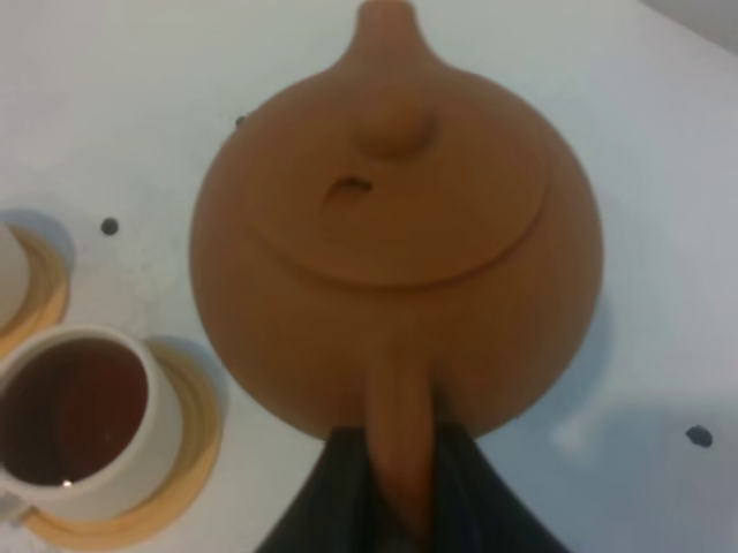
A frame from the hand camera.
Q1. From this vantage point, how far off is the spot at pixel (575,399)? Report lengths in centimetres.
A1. 26.1

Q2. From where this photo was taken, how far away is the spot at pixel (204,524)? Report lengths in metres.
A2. 0.234

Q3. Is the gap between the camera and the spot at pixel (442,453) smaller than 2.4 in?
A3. no

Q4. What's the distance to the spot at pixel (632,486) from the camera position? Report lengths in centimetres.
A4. 24.6

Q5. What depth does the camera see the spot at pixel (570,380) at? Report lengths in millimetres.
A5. 265

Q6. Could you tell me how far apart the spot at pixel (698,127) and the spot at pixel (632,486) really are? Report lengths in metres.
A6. 0.178

